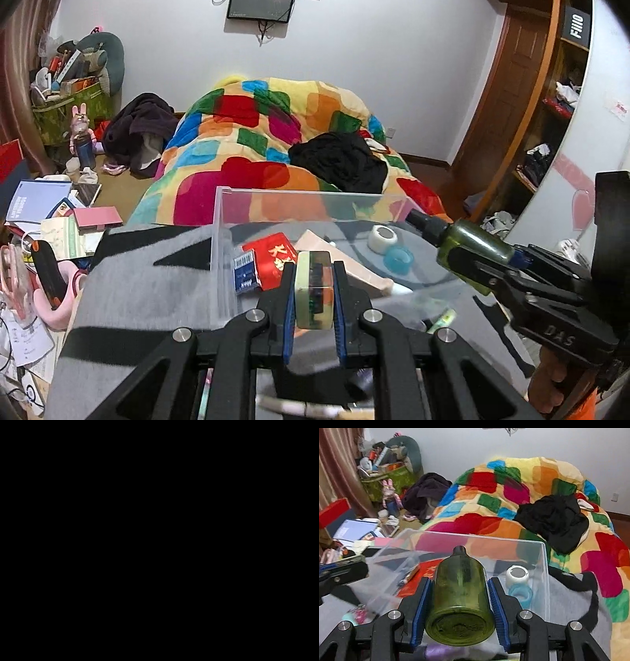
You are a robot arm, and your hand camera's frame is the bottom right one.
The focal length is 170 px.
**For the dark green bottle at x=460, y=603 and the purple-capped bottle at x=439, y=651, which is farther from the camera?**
purple-capped bottle

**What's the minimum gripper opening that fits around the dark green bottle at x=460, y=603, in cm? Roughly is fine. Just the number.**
4

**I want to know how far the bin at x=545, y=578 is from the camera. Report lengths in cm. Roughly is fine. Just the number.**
18

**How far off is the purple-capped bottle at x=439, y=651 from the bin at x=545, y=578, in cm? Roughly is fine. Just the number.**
15

